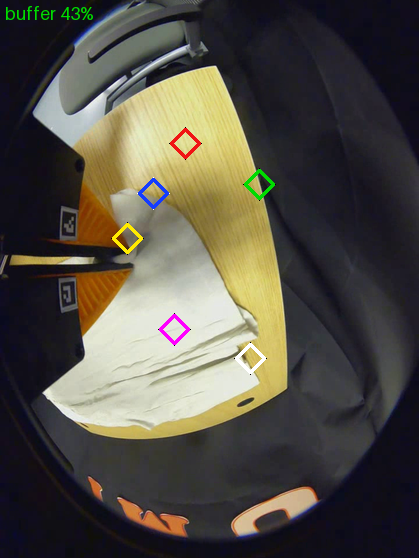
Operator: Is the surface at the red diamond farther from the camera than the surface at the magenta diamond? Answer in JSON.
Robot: {"value": false}
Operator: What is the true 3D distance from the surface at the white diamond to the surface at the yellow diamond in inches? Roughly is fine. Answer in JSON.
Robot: {"value_in": 12}
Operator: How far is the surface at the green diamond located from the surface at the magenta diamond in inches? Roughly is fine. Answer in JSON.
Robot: {"value_in": 7}
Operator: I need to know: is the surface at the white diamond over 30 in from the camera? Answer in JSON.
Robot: {"value": false}
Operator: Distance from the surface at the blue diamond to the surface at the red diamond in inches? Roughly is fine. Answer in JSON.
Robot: {"value_in": 2}
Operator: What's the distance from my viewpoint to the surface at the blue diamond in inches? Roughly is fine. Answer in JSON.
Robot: {"value_in": 5}
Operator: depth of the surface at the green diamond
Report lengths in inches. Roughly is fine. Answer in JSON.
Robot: {"value_in": 6}
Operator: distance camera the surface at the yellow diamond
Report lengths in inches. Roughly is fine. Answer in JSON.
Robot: {"value_in": 5}
